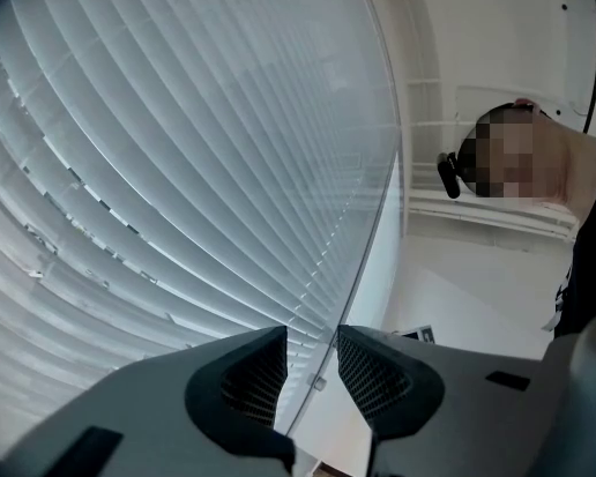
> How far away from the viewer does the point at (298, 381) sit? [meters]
0.283 meters
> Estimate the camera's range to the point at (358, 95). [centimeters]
33.7 centimeters
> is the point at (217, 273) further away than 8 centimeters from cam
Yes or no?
yes
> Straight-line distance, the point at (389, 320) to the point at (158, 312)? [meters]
1.698 meters
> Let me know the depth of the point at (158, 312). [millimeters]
117 millimeters
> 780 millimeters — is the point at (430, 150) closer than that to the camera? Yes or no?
no
